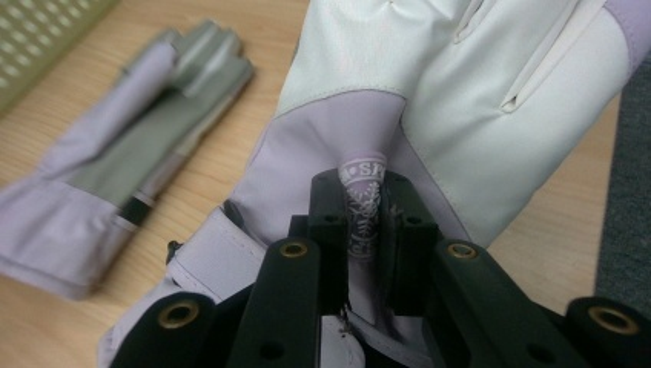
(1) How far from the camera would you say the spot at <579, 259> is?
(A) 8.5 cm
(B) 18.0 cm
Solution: (B)
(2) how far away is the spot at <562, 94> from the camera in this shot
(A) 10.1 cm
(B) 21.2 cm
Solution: (A)
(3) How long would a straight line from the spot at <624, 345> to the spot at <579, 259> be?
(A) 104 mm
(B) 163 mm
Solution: (B)
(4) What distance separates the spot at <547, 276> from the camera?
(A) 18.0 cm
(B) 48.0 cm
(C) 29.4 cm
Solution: (A)
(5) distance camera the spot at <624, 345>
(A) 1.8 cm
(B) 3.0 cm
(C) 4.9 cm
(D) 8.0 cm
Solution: (C)
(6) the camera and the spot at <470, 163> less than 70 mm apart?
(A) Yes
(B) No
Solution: (B)
